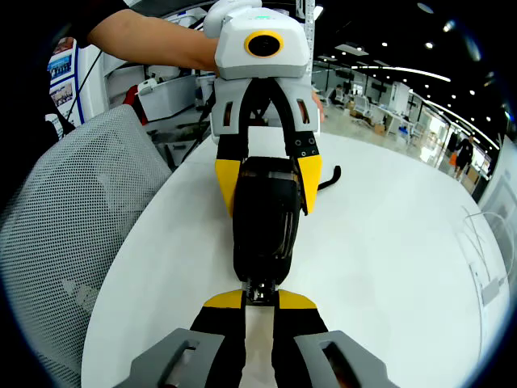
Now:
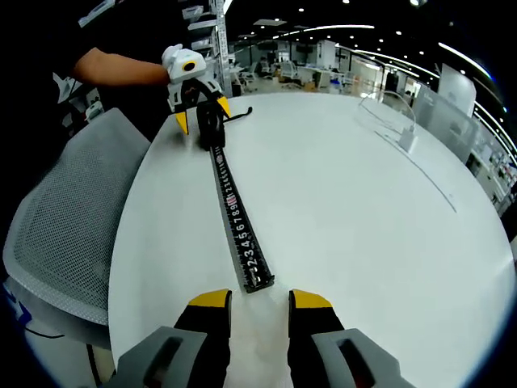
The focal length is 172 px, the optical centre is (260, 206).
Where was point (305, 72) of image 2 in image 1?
[378, 112]
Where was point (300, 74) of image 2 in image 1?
[371, 113]
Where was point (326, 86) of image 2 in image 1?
[395, 132]
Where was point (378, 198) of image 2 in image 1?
out of view
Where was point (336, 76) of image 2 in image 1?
[405, 124]
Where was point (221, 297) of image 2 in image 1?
on the gripper
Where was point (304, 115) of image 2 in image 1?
[408, 213]
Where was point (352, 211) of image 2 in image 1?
out of view
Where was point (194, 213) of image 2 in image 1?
out of view
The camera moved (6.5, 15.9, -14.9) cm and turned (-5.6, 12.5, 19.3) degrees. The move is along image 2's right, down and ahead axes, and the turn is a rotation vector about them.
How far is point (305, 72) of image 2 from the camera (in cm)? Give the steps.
Match in image 1: (378, 112)
Lens distortion: too large to triangulate
Depth by eye ~ 327.4 cm
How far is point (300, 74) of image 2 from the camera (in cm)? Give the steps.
Match in image 1: (371, 113)
Lens distortion: too large to triangulate
Depth by eye ~ 338.2 cm
